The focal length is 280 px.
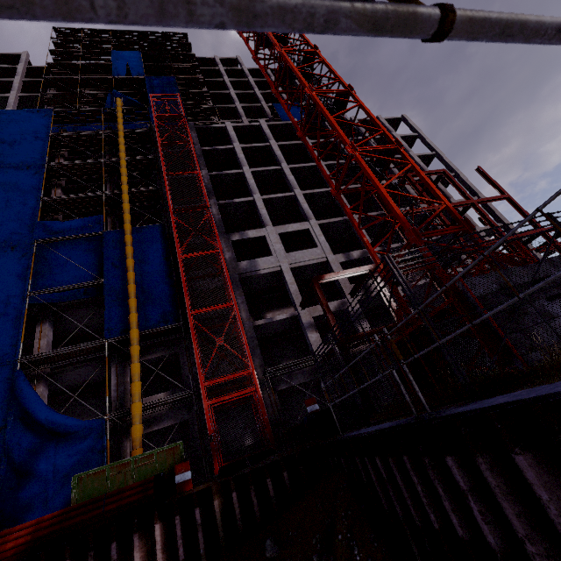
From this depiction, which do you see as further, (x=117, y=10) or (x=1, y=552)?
(x=1, y=552)

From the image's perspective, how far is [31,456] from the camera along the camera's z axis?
12148 mm

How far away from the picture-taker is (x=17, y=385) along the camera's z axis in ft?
44.2

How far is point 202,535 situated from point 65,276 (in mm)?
16904

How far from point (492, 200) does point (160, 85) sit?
41834 mm

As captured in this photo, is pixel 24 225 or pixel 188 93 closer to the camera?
pixel 24 225

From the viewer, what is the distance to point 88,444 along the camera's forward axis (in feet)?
41.7

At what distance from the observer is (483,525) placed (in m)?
3.01

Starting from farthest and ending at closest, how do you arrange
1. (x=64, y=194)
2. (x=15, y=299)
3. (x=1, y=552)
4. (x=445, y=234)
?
(x=64, y=194) > (x=15, y=299) > (x=445, y=234) > (x=1, y=552)

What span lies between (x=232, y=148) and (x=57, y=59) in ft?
112

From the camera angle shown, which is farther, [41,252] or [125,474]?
[41,252]

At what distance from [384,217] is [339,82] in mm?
9847

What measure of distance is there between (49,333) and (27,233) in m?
6.84

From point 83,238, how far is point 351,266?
20.8 meters

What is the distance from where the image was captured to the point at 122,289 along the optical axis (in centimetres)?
1708

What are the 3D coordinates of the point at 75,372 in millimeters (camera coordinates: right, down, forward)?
(-11994, 5368, 16438)

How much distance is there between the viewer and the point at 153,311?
54.4 feet

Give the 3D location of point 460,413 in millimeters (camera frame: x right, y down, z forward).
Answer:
(2191, 1615, 3412)

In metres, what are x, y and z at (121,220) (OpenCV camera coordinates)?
(-13.12, -4.95, 23.12)

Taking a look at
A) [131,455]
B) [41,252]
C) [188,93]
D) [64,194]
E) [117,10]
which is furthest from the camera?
[188,93]

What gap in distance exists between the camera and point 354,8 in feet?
1.08

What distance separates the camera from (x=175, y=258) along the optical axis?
20875 mm

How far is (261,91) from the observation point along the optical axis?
147 ft
